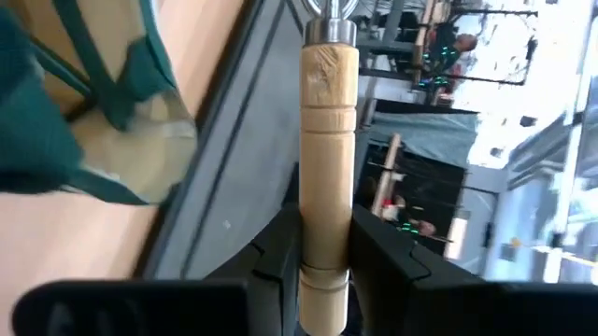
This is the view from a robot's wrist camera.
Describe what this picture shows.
A black gripper holds a tool upright by its pale, grooved handle with a metal collar at the top, with a tan and dark green item on the left and a blurry, cluttered room behind on the right.
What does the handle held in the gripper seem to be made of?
The handle seems to be made of light-colored wood.
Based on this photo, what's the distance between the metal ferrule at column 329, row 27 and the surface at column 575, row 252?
374 cm
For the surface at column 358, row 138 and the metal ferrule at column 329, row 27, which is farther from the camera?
the surface at column 358, row 138
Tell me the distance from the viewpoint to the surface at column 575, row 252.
273 cm
